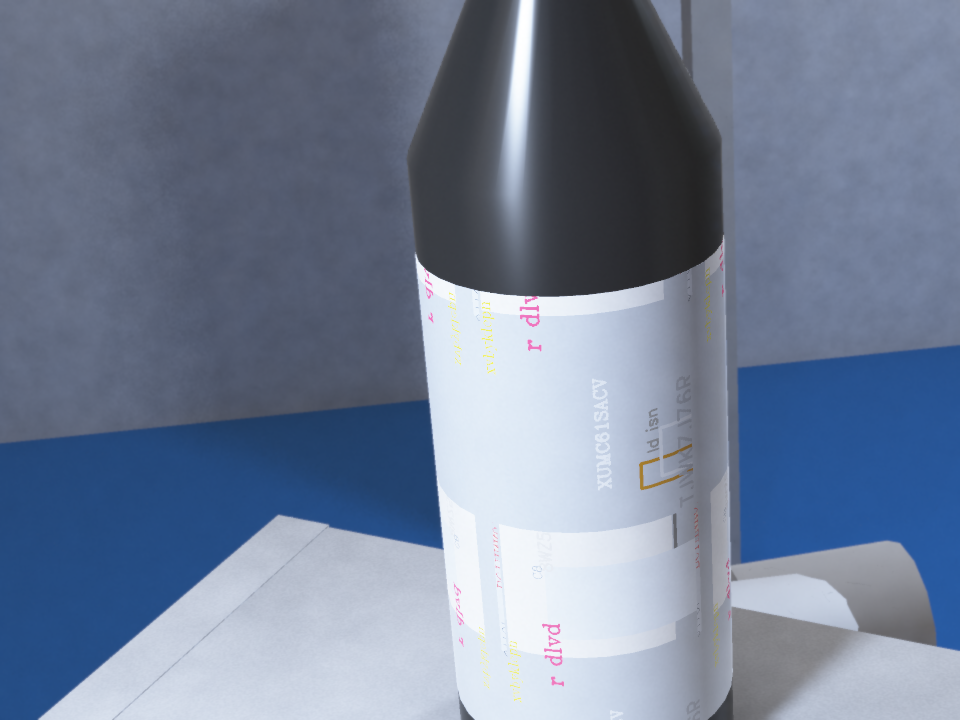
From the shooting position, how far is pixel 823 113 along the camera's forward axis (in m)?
3.740

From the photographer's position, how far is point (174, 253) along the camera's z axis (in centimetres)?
375.0

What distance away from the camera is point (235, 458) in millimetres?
3739

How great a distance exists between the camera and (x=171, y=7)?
353.9 centimetres

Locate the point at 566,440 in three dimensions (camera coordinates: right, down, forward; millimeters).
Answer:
(18, 16, 355)

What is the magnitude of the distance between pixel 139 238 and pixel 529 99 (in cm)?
348.0

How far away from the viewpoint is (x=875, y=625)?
1.032 metres

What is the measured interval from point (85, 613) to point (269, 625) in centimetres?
284.1

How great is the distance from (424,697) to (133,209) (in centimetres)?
336.7

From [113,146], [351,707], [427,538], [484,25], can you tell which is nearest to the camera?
[484,25]

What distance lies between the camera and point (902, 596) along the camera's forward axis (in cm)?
103.8

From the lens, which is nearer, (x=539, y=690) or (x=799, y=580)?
(x=539, y=690)

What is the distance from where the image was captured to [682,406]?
360 mm

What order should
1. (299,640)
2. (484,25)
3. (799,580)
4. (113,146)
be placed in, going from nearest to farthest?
(484,25) < (299,640) < (799,580) < (113,146)

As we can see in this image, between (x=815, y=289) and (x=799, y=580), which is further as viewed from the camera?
(x=815, y=289)

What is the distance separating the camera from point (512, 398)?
35.4 cm

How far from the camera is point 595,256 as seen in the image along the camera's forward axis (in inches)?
13.35

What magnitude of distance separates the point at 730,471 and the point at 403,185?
1.197 meters

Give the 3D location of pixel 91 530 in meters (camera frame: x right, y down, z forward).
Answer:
(-0.775, 0.340, 3.495)

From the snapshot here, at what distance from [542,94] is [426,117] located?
31mm

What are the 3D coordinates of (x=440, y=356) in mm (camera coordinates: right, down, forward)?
(-8, -1, 366)

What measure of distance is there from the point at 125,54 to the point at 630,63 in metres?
3.366

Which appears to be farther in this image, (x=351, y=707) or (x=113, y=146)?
(x=113, y=146)
